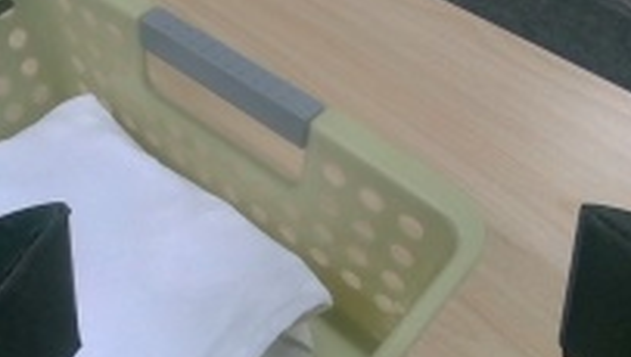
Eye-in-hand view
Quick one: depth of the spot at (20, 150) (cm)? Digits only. 25.3
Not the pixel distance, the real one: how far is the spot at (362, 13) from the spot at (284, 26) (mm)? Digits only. 45
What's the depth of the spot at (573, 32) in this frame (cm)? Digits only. 142.9
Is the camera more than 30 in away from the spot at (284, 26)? no
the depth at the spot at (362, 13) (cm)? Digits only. 38.0
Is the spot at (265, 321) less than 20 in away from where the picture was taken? yes
